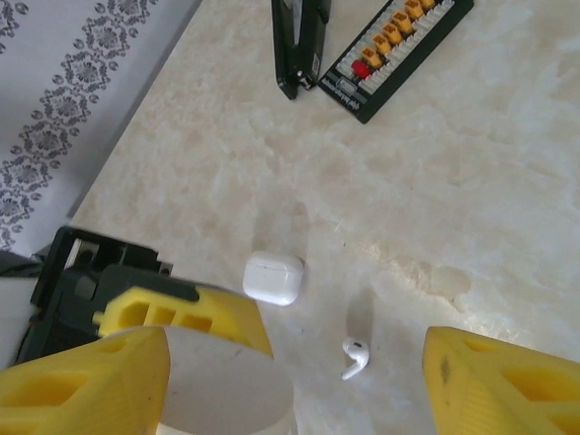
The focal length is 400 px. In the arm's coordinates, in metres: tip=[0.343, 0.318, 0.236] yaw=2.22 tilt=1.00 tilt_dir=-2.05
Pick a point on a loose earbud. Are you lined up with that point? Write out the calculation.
Loose earbud: pixel (355, 356)
Where the gripper would land, going straight down: (478, 360)
Gap right in the picture ≈ -0.085 m
Gap up in the picture ≈ 0.004 m
Picture right, in the arm's axes = (cos(yaw), sin(yaw)) = (cos(2.22), sin(2.22)) = (-0.605, 0.797)
Picture up, in the arm's axes = (-sin(yaw), cos(yaw)) = (-0.797, -0.605)
Move = gap right × picture right + gap up × picture up = -0.085 × (-0.605, 0.797) + 0.004 × (-0.797, -0.605) = (0.048, -0.070) m
Goal = tip + move = (0.343, 0.318) + (0.048, -0.070) = (0.391, 0.248) m
Distance to move = √(0.048² + (-0.070)²) = 0.085 m
Lined up (within 0.02 m)? 0.085 ≥ 0.02, so no
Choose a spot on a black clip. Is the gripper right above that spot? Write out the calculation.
Black clip: pixel (302, 30)
Where the gripper would land, going straight down: (478, 360)
Gap right in the picture ≈ -0.111 m
Gap up in the picture ≈ 0.325 m
Picture right, in the arm's axes = (cos(yaw), sin(yaw)) = (cos(2.22), sin(2.22)) = (-0.605, 0.797)
Picture up, in the arm's axes = (-sin(yaw), cos(yaw)) = (-0.797, -0.605)
Move = gap right × picture right + gap up × picture up = -0.111 × (-0.605, 0.797) + 0.325 × (-0.797, -0.605) = (-0.192, -0.285) m
Goal = tip + move = (0.343, 0.318) + (-0.192, -0.285) = (0.151, 0.033) m
Distance to move = √((-0.192)² + (-0.285)²) = 0.344 m
Lined up (within 0.02 m)? 0.344 ≥ 0.02, so no
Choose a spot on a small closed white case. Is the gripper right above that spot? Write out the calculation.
Small closed white case: pixel (273, 278)
Where the gripper would land, going straight down: (478, 360)
Gap right in the picture ≈ -0.154 m
Gap up in the picture ≈ 0.070 m
Picture right, in the arm's axes = (cos(yaw), sin(yaw)) = (cos(2.22), sin(2.22)) = (-0.605, 0.797)
Picture up, in the arm's axes = (-sin(yaw), cos(yaw)) = (-0.797, -0.605)
Move = gap right × picture right + gap up × picture up = -0.154 × (-0.605, 0.797) + 0.070 × (-0.797, -0.605) = (0.037, -0.165) m
Goal = tip + move = (0.343, 0.318) + (0.037, -0.165) = (0.380, 0.153) m
Distance to move = √(0.037² + (-0.165)²) = 0.169 m
Lined up (within 0.02 m)? 0.169 ≥ 0.02, so no
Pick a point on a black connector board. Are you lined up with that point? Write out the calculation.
Black connector board: pixel (395, 40)
Where the gripper would land, going straight down: (478, 360)
Gap right in the picture ≈ -0.018 m
Gap up in the picture ≈ 0.270 m
Picture right, in the arm's axes = (cos(yaw), sin(yaw)) = (cos(2.22), sin(2.22)) = (-0.605, 0.797)
Picture up, in the arm's axes = (-sin(yaw), cos(yaw)) = (-0.797, -0.605)
Move = gap right × picture right + gap up × picture up = -0.018 × (-0.605, 0.797) + 0.270 × (-0.797, -0.605) = (-0.204, -0.178) m
Goal = tip + move = (0.343, 0.318) + (-0.204, -0.178) = (0.139, 0.140) m
Distance to move = √((-0.204)² + (-0.178)²) = 0.271 m
Lined up (within 0.02 m)? 0.271 ≥ 0.02, so no
